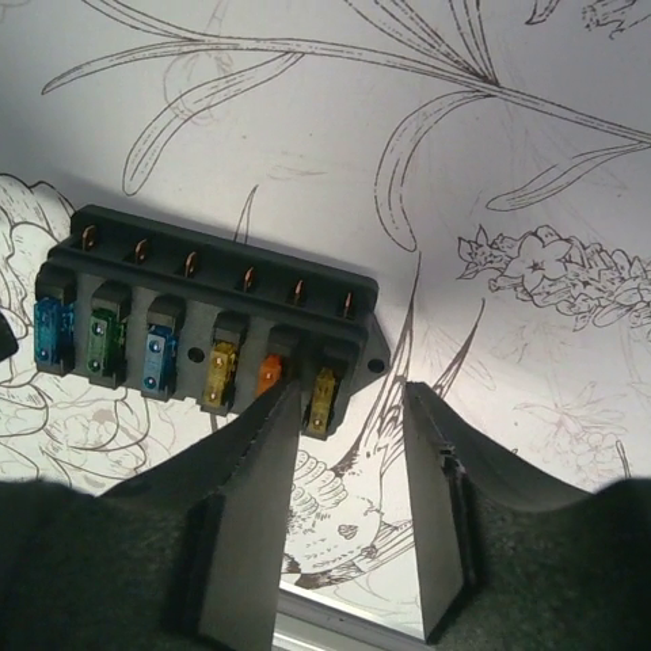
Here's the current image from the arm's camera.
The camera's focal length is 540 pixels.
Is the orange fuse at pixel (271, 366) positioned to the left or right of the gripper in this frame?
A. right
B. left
B. left

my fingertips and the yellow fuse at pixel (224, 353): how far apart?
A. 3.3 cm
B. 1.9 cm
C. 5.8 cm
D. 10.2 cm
A. 3.3 cm

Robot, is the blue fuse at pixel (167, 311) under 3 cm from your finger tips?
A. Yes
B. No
B. No

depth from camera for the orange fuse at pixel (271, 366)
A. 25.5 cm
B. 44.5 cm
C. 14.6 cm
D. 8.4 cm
C. 14.6 cm

